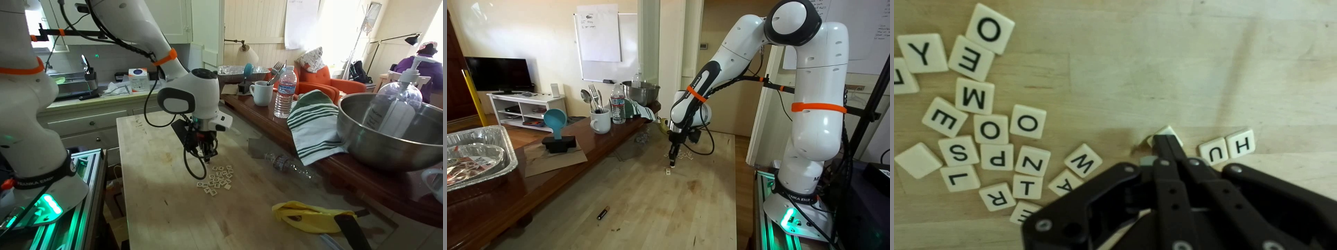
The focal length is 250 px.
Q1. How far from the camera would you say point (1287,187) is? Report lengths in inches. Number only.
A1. 4.2

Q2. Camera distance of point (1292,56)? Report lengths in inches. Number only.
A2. 6.4

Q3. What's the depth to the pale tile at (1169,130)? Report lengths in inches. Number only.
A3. 6.7

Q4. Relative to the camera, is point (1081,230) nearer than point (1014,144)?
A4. yes

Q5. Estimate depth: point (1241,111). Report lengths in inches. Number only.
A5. 6.8

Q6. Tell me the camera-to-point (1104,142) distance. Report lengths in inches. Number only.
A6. 6.7

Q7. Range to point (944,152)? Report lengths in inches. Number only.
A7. 6.0

